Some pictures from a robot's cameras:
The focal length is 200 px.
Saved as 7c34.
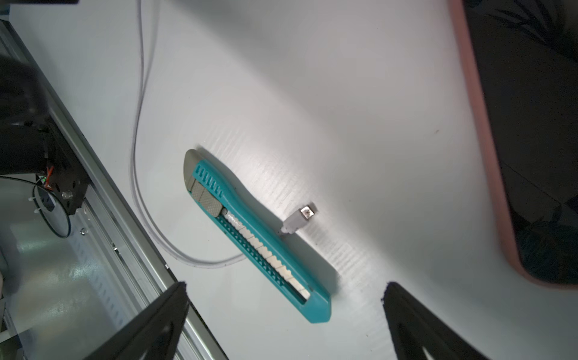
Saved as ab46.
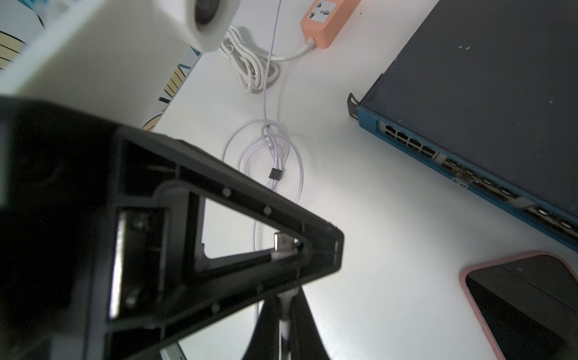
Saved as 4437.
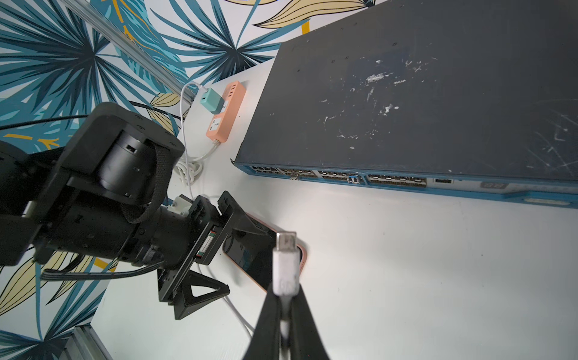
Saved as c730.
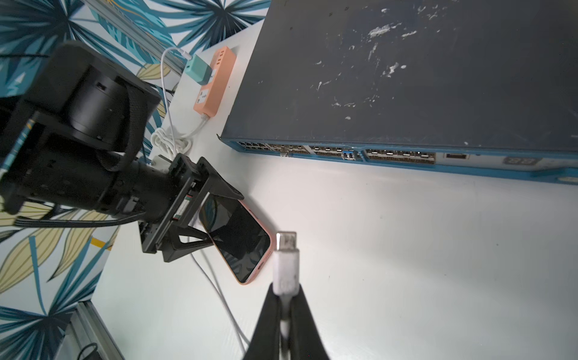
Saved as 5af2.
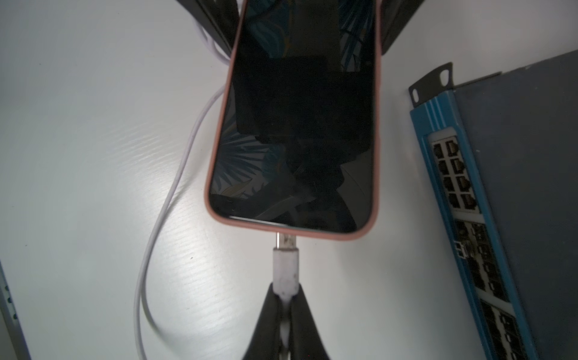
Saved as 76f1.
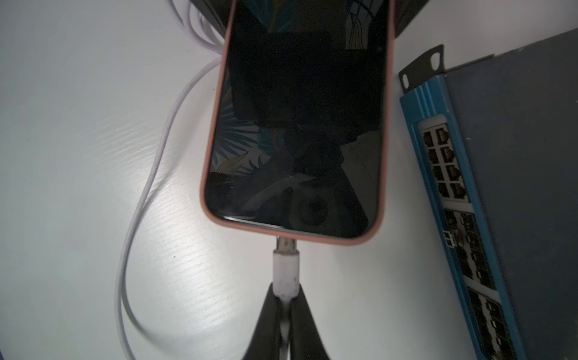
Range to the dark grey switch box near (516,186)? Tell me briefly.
147 millimeters or so.
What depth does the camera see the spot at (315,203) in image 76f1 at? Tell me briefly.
That's 72 millimeters.
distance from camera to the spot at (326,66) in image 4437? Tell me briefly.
Its depth is about 346 millimeters.
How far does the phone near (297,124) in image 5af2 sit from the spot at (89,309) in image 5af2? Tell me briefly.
I get 235 millimeters.
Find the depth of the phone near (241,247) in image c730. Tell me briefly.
279 millimeters from the camera.
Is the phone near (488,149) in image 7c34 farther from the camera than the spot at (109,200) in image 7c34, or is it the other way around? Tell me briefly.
The spot at (109,200) in image 7c34 is further away.
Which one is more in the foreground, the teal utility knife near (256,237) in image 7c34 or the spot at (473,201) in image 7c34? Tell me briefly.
The spot at (473,201) in image 7c34 is closest.
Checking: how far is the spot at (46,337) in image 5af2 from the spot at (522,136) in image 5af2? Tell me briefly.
Roughly 411 millimeters.
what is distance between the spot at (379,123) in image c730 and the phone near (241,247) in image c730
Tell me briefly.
It comes to 221 millimeters.
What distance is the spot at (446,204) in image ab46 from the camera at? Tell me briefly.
That's 213 millimeters.
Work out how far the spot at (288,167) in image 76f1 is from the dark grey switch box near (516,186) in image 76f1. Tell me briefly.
It's about 182 millimeters.
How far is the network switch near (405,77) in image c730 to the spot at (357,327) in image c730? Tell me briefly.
I get 228 millimeters.
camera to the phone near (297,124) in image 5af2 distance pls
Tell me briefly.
Depth: 79 millimeters.
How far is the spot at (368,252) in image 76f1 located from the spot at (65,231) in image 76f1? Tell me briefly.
Roughly 258 millimeters.
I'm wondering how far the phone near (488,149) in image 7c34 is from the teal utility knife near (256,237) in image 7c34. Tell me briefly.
Looks like 139 millimeters.
